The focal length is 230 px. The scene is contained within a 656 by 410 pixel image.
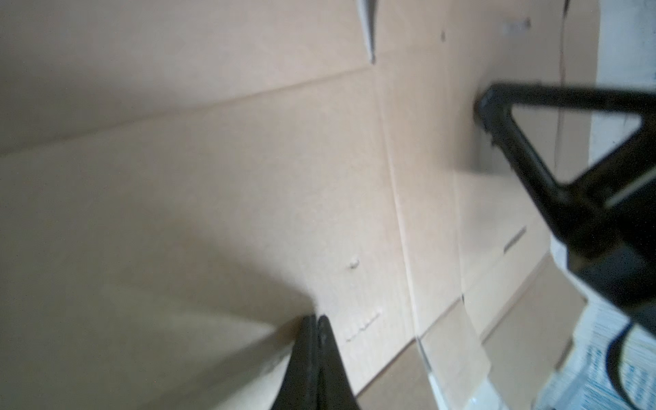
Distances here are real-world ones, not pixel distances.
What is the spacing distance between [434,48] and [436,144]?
0.135 feet

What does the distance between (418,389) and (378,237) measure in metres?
0.104

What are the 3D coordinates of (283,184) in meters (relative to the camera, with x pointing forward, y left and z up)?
(0.081, 0.011, 0.004)

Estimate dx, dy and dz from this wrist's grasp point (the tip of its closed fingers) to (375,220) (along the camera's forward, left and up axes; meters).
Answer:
(0.010, -0.028, 0.041)

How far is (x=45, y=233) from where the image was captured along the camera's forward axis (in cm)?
5.4

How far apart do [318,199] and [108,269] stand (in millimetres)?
65

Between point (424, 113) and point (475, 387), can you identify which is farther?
point (475, 387)

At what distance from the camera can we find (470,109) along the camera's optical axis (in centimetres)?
12.8

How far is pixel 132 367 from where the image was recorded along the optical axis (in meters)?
0.067

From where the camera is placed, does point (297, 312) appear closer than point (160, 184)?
No

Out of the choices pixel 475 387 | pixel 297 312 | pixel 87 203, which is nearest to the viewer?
pixel 87 203

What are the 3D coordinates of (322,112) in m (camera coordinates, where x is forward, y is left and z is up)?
(0.084, -0.003, 0.029)

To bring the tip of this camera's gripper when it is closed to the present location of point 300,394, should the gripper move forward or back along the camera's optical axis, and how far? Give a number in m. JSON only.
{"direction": "back", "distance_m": 0.035}

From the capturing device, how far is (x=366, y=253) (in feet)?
0.342

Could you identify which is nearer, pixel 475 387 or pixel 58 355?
pixel 58 355

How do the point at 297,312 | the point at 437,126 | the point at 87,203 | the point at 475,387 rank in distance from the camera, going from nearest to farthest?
1. the point at 87,203
2. the point at 297,312
3. the point at 437,126
4. the point at 475,387

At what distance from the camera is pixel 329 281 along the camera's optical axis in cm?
9.6

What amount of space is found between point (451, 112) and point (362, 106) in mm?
60

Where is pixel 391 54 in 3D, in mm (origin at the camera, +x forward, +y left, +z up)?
(95, -32, 56)

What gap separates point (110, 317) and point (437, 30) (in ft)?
0.521

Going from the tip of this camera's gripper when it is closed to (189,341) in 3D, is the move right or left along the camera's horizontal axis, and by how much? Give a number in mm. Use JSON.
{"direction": "left", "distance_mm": 39}

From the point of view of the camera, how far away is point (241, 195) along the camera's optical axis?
74 millimetres

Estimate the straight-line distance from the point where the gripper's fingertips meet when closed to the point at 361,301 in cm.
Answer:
2.7

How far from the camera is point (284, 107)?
0.253 feet

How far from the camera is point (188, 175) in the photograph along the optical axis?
0.066 m

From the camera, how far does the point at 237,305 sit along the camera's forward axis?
0.079 metres

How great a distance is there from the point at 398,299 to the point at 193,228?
104mm
